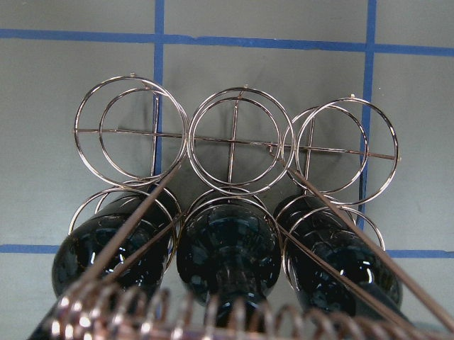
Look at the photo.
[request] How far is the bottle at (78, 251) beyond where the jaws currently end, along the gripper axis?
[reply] 5.2 cm in the pointing direction.
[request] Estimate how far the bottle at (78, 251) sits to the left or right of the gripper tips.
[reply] Best guess: 10.9 cm to the left.
